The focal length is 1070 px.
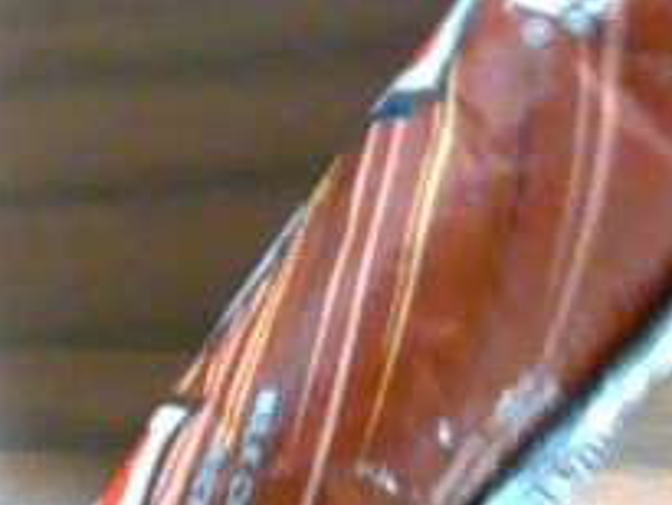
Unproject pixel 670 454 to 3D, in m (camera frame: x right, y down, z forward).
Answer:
(0.036, 0.023, 0.125)

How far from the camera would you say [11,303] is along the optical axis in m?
0.118

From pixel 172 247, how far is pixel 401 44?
33 mm

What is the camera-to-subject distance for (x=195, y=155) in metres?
0.118

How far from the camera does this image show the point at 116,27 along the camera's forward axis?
0.116 m

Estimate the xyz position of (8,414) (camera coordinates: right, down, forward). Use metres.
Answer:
(-0.038, 0.019, 0.119)

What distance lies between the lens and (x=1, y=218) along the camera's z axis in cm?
11.7

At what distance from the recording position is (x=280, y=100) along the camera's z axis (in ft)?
0.389

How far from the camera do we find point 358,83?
0.119 m

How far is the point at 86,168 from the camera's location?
4.62 inches

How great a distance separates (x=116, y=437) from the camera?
120 millimetres

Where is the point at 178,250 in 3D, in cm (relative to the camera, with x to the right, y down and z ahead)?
(-1.8, 0.0, 11.9)

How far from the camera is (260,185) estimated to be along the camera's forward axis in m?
0.119
